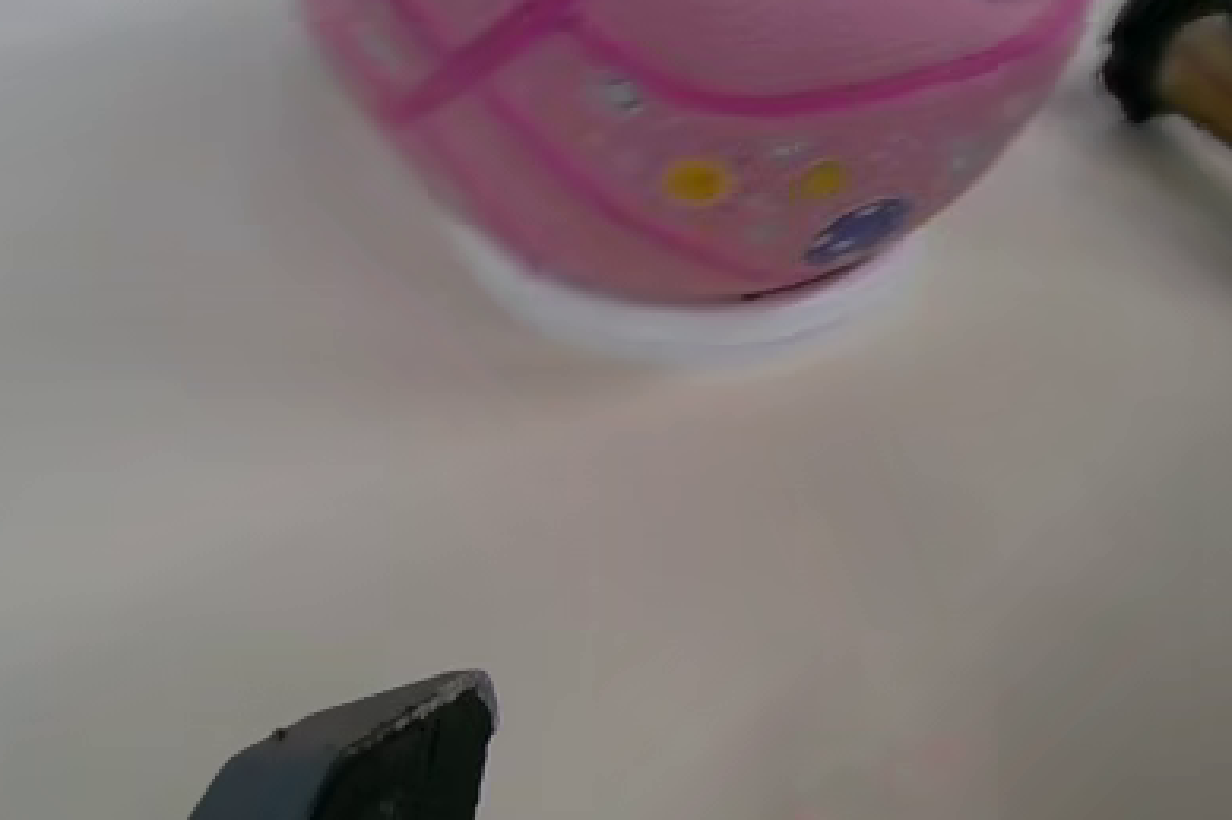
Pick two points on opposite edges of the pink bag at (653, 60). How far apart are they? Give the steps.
Physical size ≈ 12.6 cm
Edge pixels: (334, 60), (1062, 60)
Size in the image = 1062 - 334 = 728 px
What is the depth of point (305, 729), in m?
0.080
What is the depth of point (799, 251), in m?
0.246
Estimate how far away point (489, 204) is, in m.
0.229
